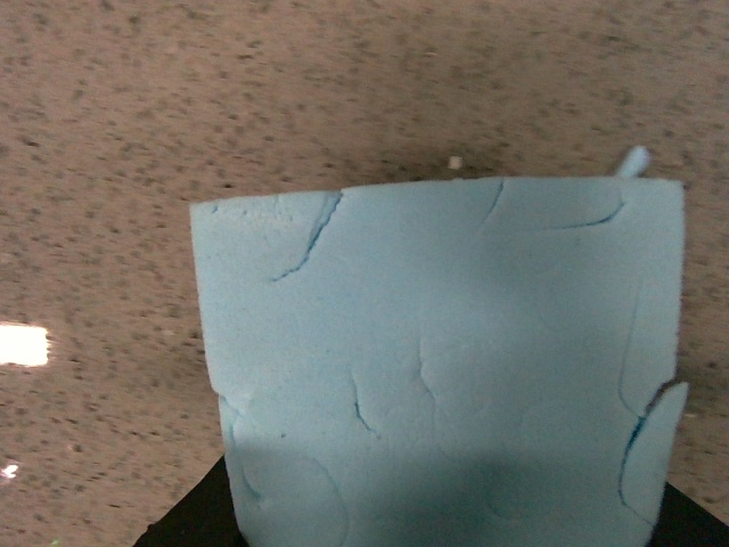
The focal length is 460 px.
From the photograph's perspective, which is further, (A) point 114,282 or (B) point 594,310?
(A) point 114,282

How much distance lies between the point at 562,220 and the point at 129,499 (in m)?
0.15

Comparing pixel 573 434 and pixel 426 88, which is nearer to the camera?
pixel 573 434

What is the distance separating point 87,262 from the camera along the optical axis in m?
0.14

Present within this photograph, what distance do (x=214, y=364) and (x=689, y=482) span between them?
13.9 cm

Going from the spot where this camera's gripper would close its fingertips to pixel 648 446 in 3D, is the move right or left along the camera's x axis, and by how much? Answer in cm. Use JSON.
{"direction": "right", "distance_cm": 2.9}

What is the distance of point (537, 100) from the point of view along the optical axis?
0.12 m

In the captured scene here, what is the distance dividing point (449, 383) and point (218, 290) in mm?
32

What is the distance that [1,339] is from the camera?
143 millimetres

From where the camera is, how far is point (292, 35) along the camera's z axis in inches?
5.09

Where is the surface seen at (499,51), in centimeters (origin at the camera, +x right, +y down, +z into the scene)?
(3.7, -6.3, 12.5)

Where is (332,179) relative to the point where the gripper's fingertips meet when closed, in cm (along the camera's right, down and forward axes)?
(-1.7, -5.1, 3.0)

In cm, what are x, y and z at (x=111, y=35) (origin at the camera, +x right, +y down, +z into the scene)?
(-7.6, -7.2, 13.4)

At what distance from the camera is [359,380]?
2.29 inches

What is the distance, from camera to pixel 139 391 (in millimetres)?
140

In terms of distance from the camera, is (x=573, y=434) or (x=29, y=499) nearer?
(x=573, y=434)

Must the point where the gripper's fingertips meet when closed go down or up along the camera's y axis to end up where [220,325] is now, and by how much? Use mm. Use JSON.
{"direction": "up", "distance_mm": 16}

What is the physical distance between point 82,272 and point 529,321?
5.34 inches

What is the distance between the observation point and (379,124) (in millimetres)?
129

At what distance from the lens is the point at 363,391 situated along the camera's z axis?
2.29 inches

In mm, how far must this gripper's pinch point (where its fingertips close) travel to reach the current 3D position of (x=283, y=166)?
71

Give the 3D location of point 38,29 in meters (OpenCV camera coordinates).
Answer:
(-0.098, -0.075, 0.135)

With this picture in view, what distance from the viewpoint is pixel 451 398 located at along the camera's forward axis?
0.06m

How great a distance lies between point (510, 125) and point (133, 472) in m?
0.15

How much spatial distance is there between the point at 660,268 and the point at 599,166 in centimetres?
7.8
